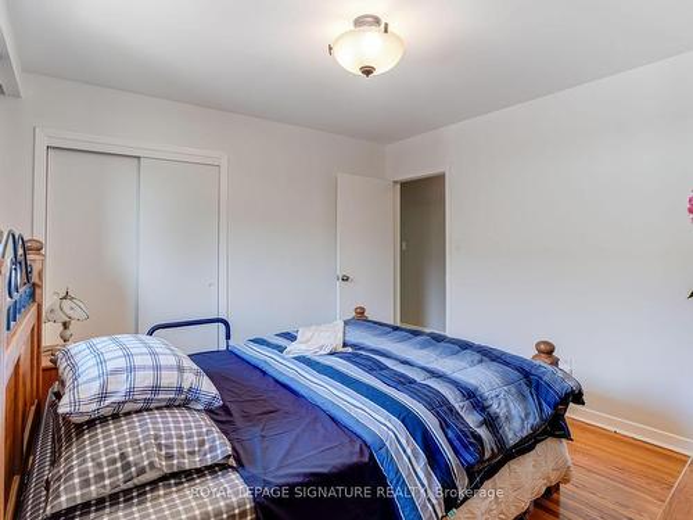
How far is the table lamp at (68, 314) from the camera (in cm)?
210.4
